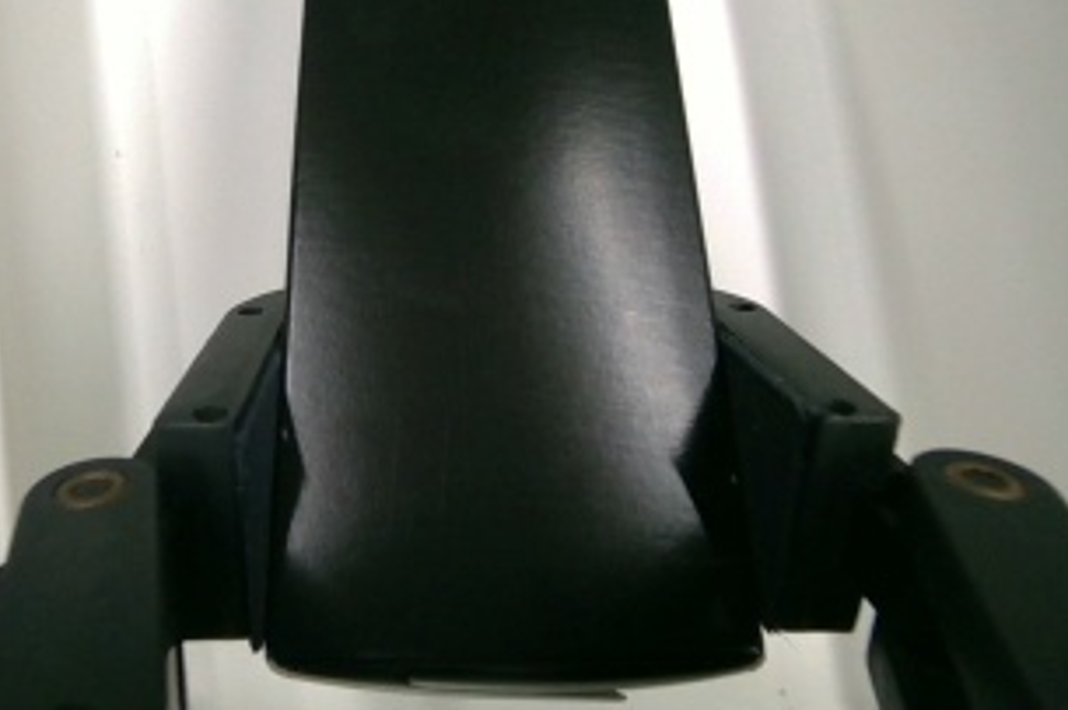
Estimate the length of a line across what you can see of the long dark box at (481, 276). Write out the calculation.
Actual size ≈ 4.7 cm
Endpoints: (292, 276), (705, 276)
Size in pixels = 705 − 292 = 413 px
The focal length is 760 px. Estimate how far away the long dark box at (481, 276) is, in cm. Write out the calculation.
Depth = focal length × actual size ÷ size in pixels = 760 × 4.7 ÷ 413 = 8.6 cm
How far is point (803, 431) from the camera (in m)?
0.069
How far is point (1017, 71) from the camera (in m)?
0.180
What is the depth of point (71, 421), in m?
0.154
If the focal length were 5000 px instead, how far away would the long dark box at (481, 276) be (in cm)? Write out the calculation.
Depth = focal length × actual size ÷ size in pixels = 5000 × 4.7 ÷ 413 = 56.9 cm
